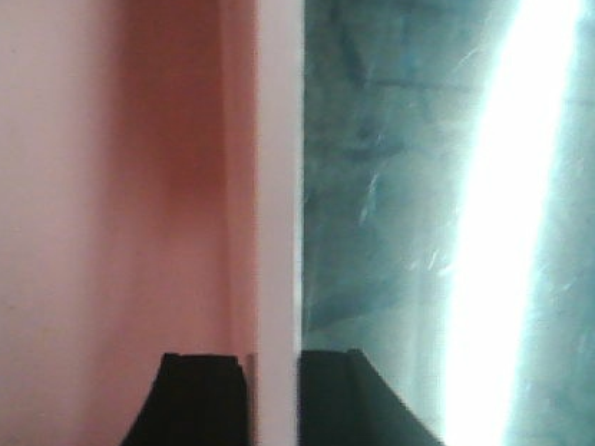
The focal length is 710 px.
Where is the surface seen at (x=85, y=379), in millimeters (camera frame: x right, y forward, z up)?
(-54, 179, -40)

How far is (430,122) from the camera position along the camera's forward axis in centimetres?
23.7

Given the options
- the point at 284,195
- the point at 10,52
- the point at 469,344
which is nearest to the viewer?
the point at 284,195

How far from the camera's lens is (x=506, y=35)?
24.1cm

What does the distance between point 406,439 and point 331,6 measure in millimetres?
184

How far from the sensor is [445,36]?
0.788 ft

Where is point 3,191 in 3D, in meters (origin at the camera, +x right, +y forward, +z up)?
(-0.073, 0.174, 0.008)

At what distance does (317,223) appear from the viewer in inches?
9.19

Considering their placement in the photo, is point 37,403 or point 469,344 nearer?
point 37,403

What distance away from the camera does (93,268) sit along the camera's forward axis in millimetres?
178

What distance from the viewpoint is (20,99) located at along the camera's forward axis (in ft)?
0.566

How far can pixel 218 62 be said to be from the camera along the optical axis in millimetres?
187

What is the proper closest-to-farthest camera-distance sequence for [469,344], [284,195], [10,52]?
1. [284,195]
2. [10,52]
3. [469,344]

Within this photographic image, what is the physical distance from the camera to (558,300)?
0.234 m

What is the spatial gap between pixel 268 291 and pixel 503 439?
0.158 meters

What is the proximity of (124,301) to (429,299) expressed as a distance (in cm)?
10.1

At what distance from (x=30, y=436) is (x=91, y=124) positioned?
0.080 meters

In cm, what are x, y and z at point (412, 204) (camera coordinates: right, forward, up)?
(3.7, 23.4, 0.6)

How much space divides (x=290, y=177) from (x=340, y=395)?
3.0 cm

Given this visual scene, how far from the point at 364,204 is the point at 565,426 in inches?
3.70

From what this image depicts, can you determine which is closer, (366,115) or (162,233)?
(162,233)

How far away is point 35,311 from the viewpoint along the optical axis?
0.580ft

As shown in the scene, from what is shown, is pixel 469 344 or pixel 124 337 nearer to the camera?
pixel 124 337
